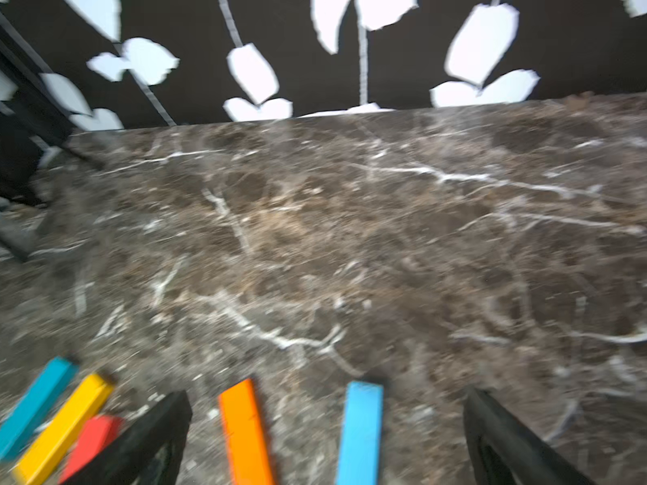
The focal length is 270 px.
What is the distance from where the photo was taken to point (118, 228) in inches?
17.16

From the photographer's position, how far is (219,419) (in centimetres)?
25.6

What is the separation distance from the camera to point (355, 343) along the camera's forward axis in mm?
269

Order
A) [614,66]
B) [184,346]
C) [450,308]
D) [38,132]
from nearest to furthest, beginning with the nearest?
[450,308]
[184,346]
[614,66]
[38,132]

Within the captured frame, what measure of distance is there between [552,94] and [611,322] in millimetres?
331

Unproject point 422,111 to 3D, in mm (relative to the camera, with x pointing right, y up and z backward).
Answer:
(158, 195, -442)

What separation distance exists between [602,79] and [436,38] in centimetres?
23.2

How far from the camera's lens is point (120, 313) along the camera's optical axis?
34.6 centimetres

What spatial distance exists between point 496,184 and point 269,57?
394 millimetres

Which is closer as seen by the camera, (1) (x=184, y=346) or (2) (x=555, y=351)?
(2) (x=555, y=351)

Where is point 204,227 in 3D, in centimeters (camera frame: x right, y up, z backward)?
(-17.5, 2.0, -39.9)

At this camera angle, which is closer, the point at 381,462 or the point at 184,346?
the point at 381,462

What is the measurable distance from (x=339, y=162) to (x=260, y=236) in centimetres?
15.9

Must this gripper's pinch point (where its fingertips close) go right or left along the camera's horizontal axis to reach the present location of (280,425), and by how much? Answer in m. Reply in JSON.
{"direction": "left", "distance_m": 0.039}

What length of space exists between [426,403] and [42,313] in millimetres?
502

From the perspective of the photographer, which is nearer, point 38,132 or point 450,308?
point 450,308

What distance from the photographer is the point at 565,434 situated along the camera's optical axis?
0.20 metres

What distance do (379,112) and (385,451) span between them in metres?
0.44

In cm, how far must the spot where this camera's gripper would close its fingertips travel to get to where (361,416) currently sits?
15.5

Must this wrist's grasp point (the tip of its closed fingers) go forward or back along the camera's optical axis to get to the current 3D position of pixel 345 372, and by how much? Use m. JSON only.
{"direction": "forward", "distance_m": 0.163}

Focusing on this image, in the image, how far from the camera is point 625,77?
1.237 feet

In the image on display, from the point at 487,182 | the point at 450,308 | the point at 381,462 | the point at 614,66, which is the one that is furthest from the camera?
the point at 614,66

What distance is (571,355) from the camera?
23.0 centimetres

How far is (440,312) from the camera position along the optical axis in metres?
0.27

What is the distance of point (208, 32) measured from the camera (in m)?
0.45

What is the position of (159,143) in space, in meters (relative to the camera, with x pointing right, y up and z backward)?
(-0.334, 0.188, -0.555)

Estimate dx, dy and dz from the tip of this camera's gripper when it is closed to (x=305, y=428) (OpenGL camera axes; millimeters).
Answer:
(-16, -101, -144)
